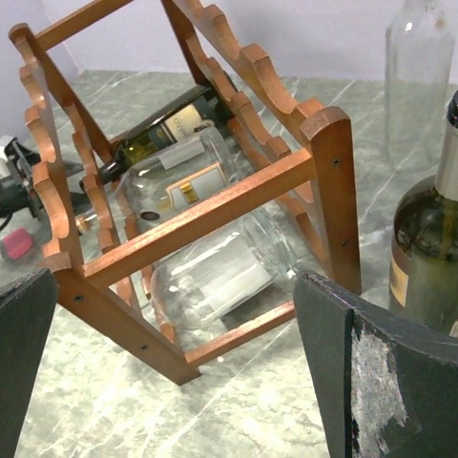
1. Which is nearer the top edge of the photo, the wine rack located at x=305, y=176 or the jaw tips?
the wine rack located at x=305, y=176
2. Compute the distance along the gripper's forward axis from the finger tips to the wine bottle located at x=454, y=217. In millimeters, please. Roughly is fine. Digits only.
92
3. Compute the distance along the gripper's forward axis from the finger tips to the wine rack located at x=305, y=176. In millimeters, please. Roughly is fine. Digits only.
131
